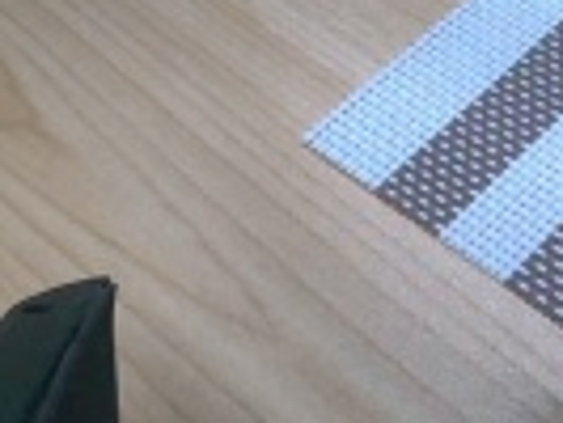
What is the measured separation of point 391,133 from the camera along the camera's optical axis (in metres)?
0.14

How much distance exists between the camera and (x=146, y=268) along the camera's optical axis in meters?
0.13

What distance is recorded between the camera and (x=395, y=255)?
0.12 meters

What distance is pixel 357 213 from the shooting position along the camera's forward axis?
0.419ft

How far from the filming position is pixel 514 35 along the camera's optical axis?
0.475 ft

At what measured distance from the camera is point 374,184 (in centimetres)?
13.0

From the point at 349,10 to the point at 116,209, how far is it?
0.05 meters

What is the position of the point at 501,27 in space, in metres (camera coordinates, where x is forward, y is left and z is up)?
(0.146, -0.034, 0.029)

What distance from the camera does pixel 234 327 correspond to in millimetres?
119

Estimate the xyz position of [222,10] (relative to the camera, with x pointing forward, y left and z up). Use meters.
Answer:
(0.154, 0.010, 0.033)

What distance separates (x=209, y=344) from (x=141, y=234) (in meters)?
0.02

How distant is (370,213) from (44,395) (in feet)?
0.21

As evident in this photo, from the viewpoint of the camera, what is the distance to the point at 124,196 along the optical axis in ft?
0.44

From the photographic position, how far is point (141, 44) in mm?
151

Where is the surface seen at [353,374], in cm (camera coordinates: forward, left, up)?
(11.3, -0.9, -2.0)

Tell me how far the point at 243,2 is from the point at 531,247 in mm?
64
